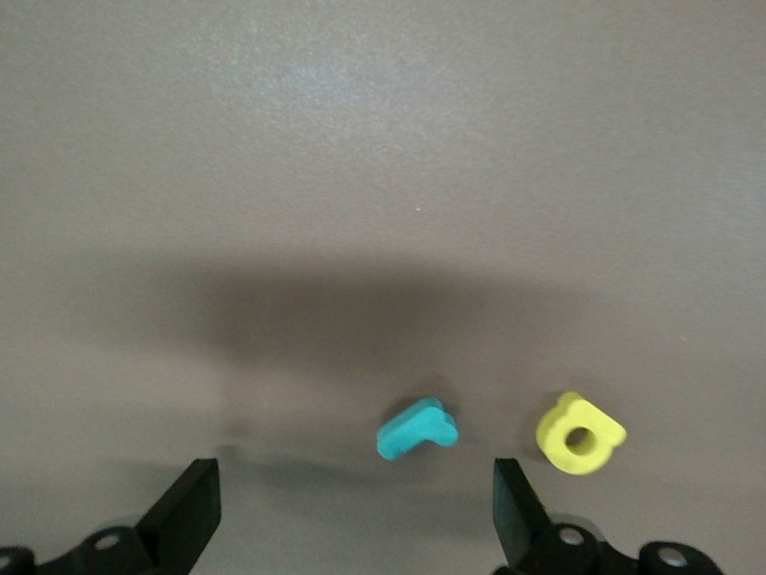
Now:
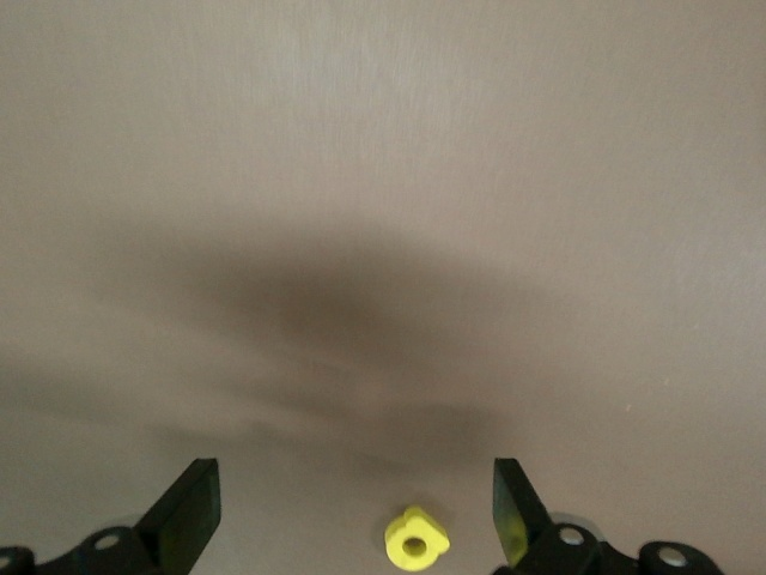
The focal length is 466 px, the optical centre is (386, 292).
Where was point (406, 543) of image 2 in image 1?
[568, 438]
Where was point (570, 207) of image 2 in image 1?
out of view
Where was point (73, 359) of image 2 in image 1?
[115, 238]
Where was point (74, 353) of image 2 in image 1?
[116, 230]
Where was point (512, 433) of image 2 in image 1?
[687, 271]
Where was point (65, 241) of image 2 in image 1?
[84, 73]
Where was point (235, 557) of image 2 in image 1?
[349, 487]
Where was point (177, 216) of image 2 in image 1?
[223, 17]
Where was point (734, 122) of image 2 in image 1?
out of view
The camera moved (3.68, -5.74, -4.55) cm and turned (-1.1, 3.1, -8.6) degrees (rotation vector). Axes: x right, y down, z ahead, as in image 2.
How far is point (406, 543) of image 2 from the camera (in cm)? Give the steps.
Same point in image 1: (568, 438)
Lens distortion: small
Corrected for the turn = (568, 438) rotated by (1.1, -3.1, 8.6) degrees = (516, 449)
Parallax in x = 516 − 406 = 110 px
Pixels from centre = 516 − 386 = 130 px
Depth = (focal length × move right − pixels from centre × move ahead) / parallax = (466 × 3.68 − 130 × (-4.55)) / 110 = (1714.88 − (-591.5)) / 110 = 2306.38 / 110 = 21.0 cm
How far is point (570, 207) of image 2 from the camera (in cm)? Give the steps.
Same point in image 1: out of view, so can't triangulate
Depth by eye ≈ 18.2 cm
